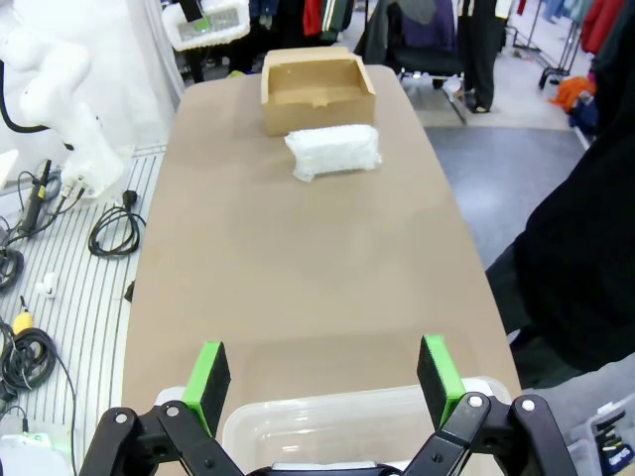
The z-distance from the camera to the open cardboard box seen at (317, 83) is 87.1cm.
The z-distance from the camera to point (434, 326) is 51.7cm.
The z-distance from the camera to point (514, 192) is 191.7cm.
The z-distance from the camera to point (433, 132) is 219.3cm.
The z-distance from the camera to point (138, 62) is 157.6cm.
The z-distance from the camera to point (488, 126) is 226.5cm.
